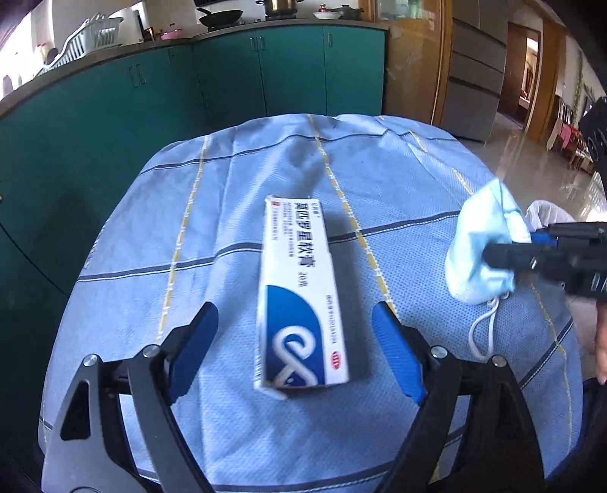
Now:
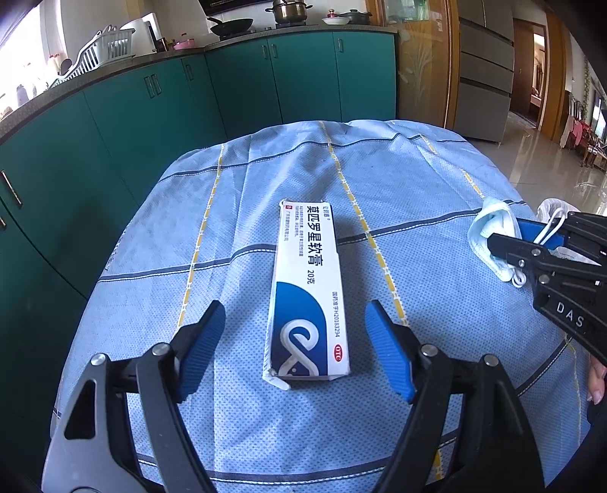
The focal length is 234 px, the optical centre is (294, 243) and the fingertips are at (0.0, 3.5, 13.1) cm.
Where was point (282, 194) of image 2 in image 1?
[268, 189]
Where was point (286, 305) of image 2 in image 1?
[278, 311]
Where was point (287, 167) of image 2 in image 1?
[273, 161]
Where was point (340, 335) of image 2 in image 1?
[337, 341]
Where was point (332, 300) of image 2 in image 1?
[327, 304]
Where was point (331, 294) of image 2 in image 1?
[325, 298]
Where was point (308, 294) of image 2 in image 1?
[301, 298]
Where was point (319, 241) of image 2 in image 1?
[310, 240]
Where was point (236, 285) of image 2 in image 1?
[220, 287]
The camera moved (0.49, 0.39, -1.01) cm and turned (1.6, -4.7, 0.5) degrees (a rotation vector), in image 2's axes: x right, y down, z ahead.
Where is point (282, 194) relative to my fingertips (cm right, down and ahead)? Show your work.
Match in image 1: (268, 189)
Lens distortion: small
With the camera's turn undone = (268, 189) rotated by (-1.6, 4.7, -0.5) degrees = (287, 196)
Parallax in x = 287 − 282 = 5 px, too small to triangulate
Estimated depth ≈ 22.4 cm
Right of the camera = (x − centre x) × depth / focal length = (282 − 294) × 22.4 / 234 = -1.1 cm
Down from the camera = (y − centre y) × depth / focal length = (194 − 243) × 22.4 / 234 = -4.7 cm
From the fingertips = (right, down, depth) − fingertips = (-1.1, -4.7, 22.4) − (0.0, 3.5, 13.1) = (-1.1, -8.2, 9.3) cm
Would closing now pinch that exact spot? no
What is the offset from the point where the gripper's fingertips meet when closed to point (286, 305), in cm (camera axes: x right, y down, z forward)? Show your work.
Match in image 1: (278, 311)
Lens distortion: small
With the camera's turn undone = (278, 311) rotated by (-1.6, 4.7, -0.5) degrees = (298, 318)
Parallax in y = 318 − 305 = 13 px
Pixels from centre = 318 − 243 = 75 px
Depth = (focal length × move down − pixels from centre × move ahead) / parallax = (234 × 0.39 − 75 × (-1.01)) / 13 = (91.26 − (-75.75)) / 13 = 167.01 / 13 = 12.8 cm
Right of the camera = (x − centre x) × depth / focal length = (286 − 294) × 12.8 / 234 = -0.4 cm
Down from the camera = (y − centre y) × depth / focal length = (305 − 243) × 12.8 / 234 = 3.4 cm
From the fingertips = (right, down, depth) − fingertips = (-0.4, 3.4, 12.8) − (0.0, 3.5, 13.1) = (-0.4, -0.1, -0.3) cm
Would closing now pinch that exact spot? yes
